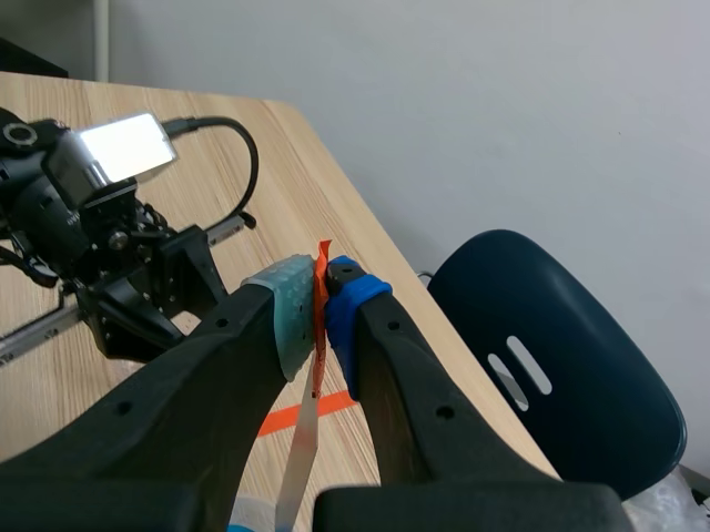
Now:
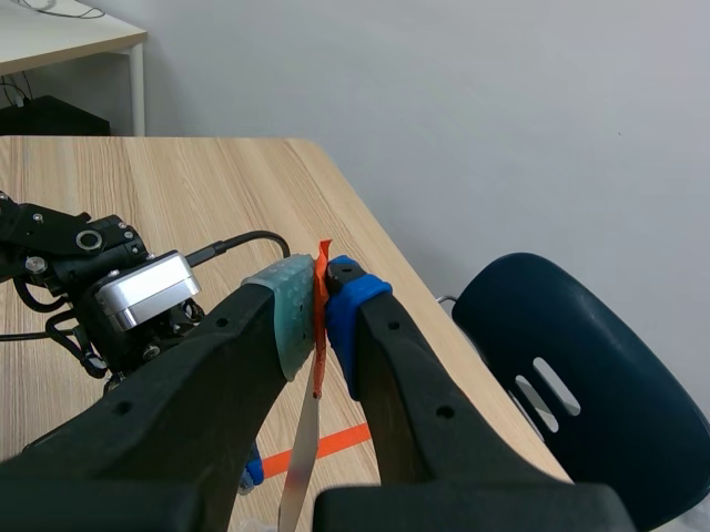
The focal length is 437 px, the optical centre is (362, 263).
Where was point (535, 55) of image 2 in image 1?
[524, 32]
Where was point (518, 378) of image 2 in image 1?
[491, 357]
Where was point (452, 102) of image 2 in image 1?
[437, 76]
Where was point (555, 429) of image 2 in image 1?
[525, 407]
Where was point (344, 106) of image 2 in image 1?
[325, 73]
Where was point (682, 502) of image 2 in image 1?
[646, 478]
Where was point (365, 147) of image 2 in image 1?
[344, 118]
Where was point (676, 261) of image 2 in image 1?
[645, 250]
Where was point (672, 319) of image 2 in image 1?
[637, 308]
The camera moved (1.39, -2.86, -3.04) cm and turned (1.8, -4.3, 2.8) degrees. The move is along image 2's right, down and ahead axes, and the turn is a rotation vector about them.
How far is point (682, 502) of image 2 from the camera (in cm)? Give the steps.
In image 1: (646, 478)
Lens distortion: small
Corrected for the turn = (646, 478) rotated by (-1.8, 4.3, -2.8) degrees = (712, 492)
Shift in x = 712 - 682 = 30 px
Pixels from centre = 712 - 362 = 350 px
Depth = (focal length * move right - pixels from centre * move ahead) / shift = (437 * 1.39 - 350 * (-3.04)) / 30 = (607.43 - (-1064)) / 30 = 1671.43 / 30 = 55.7 cm
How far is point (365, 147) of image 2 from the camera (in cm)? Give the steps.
In image 1: (344, 118)
Lens distortion: small
Corrected for the turn = (344, 118) rotated by (-1.8, 4.3, -2.8) degrees = (370, 133)
Shift in y = 133 - 147 = -14 px
Pixels from centre = 133 - 263 = -130 px
Depth = (focal length * move down - pixels from centre * move ahead) / shift = (437 * (-2.86) - (-130) * (-3.04)) / (-14) = (-1249.82 - 395.2) / (-14) = -1645.02 / (-14) = 117.5 cm
